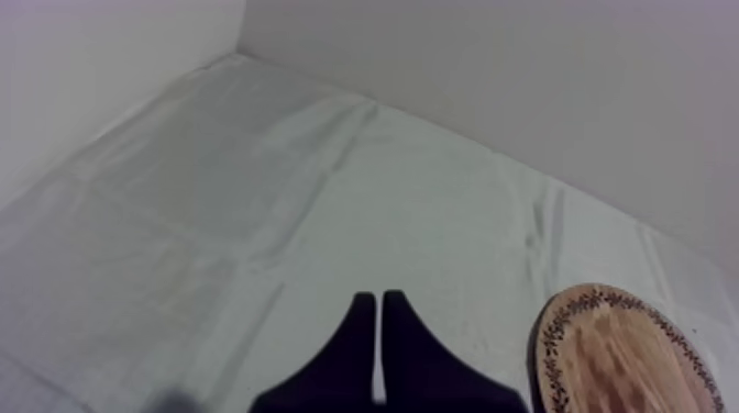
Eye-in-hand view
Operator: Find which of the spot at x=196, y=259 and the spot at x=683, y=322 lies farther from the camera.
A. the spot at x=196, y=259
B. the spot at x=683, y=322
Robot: B.
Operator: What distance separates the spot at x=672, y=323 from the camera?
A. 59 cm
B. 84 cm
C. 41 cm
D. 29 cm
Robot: C.
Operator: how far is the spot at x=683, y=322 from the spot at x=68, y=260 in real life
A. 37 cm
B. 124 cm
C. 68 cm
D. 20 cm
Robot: C.
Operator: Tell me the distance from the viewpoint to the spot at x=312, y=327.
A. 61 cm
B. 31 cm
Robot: B.
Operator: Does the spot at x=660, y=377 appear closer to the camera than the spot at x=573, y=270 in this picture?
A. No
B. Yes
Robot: B.
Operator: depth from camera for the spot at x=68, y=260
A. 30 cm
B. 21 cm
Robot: A.
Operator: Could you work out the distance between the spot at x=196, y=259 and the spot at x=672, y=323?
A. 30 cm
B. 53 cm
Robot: B.
